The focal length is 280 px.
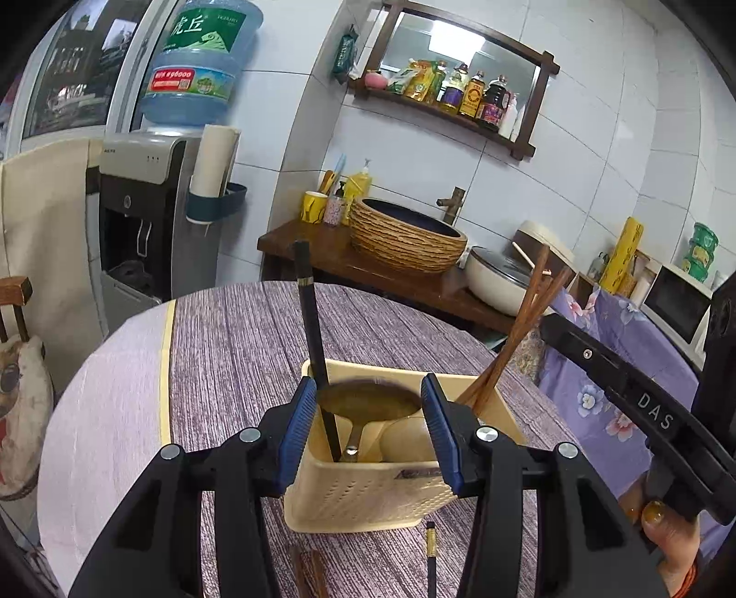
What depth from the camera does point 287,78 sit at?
54.6cm

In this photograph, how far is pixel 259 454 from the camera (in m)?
0.070

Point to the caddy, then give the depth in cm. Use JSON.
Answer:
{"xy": [368, 499], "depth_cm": 14.0}

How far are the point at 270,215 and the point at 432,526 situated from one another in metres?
0.799

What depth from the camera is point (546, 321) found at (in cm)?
14.4

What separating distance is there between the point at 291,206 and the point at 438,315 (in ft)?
1.905

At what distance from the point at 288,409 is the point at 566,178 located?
1335 mm

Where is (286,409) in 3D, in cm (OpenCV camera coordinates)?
(-2.8, 3.5, 9.0)

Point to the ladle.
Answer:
(370, 401)

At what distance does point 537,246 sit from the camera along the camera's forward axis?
840 mm

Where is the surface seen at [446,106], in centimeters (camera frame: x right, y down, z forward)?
(27.6, -71.7, 78.7)

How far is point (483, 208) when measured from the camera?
102.2 cm

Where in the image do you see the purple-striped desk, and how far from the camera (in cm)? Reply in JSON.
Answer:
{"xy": [239, 331], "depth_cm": 37.1}

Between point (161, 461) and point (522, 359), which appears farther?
point (522, 359)

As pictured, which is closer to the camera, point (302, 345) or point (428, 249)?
point (302, 345)

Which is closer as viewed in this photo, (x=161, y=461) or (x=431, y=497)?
(x=161, y=461)

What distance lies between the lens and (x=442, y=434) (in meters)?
0.082

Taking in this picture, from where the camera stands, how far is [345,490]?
12.7 cm

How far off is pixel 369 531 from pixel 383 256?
65.5 centimetres

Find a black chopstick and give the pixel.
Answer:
(431,557)

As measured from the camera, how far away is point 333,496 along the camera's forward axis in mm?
130
